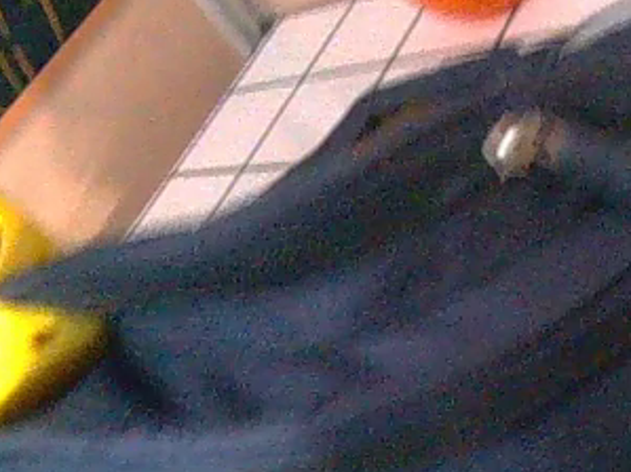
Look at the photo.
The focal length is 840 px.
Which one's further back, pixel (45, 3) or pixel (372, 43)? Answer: pixel (45, 3)
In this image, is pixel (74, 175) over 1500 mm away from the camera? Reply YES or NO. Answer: NO
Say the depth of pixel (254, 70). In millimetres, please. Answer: 792 mm
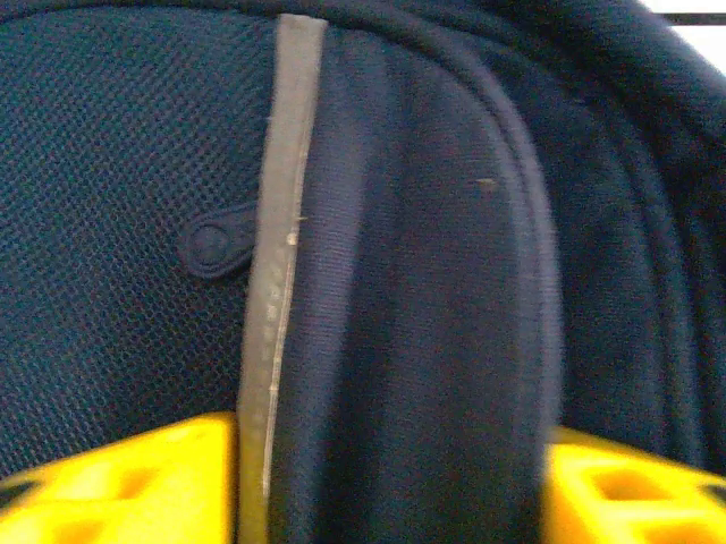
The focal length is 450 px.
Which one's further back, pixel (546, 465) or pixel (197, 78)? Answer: pixel (197, 78)
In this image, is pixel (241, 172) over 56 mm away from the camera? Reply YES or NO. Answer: YES
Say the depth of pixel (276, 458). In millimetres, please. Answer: 78 mm
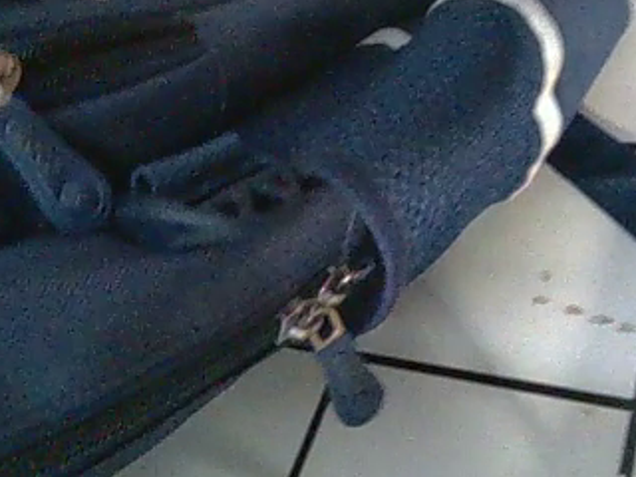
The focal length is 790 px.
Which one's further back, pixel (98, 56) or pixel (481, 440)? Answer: pixel (481, 440)
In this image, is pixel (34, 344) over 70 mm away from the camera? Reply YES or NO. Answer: YES
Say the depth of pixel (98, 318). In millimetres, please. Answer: 148 mm
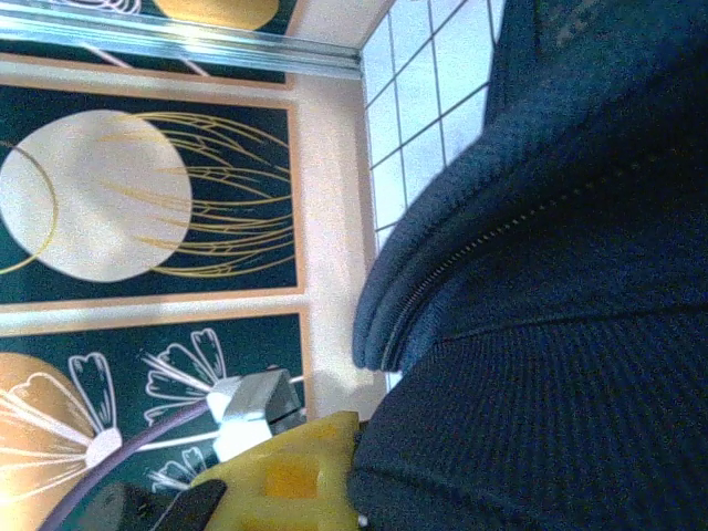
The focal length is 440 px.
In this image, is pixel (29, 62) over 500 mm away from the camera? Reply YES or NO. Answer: YES
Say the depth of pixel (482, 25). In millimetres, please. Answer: 431 mm
